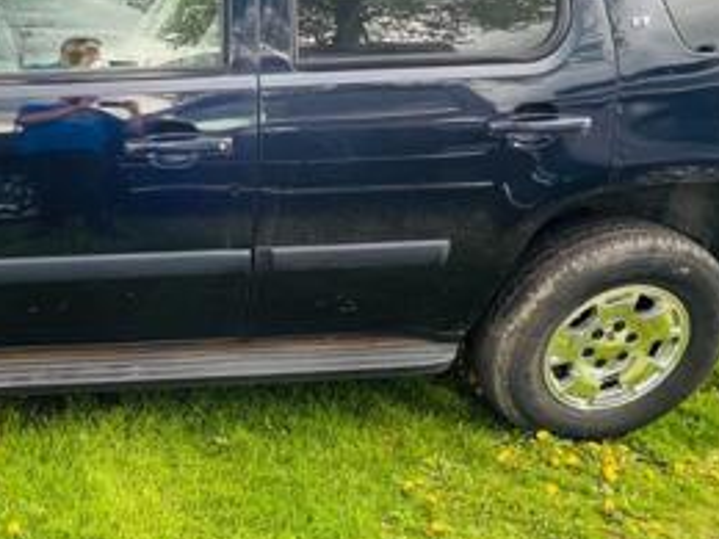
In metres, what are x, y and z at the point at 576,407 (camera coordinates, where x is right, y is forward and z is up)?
(0.70, 3.15, -0.46)

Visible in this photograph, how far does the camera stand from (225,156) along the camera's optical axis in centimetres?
234

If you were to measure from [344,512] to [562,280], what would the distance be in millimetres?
1010

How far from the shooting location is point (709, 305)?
3.09m

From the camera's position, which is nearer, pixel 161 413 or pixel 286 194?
pixel 286 194

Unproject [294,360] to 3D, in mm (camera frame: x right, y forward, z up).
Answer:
(-223, 2750, -291)

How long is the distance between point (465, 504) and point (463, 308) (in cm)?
61

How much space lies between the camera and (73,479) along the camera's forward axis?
256cm

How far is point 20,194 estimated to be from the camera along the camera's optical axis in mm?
2207

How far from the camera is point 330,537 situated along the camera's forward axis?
8.40ft

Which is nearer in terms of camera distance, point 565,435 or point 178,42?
point 178,42

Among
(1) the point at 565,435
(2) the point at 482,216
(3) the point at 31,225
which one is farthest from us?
(1) the point at 565,435

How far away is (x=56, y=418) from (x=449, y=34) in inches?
70.3

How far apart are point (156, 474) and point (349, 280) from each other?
34.3 inches

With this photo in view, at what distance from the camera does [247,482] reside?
8.86 feet

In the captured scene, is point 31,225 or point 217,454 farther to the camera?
point 217,454

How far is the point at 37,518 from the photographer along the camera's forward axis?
240 centimetres

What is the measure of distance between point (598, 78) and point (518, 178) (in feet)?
1.17

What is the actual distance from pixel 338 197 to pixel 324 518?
37.9 inches

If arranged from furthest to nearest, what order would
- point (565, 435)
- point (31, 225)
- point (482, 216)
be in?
point (565, 435) > point (482, 216) > point (31, 225)

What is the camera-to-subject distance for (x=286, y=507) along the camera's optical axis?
8.64 ft

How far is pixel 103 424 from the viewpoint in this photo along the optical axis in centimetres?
281

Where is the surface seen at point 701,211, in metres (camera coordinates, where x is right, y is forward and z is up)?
(1.09, 3.16, 0.20)
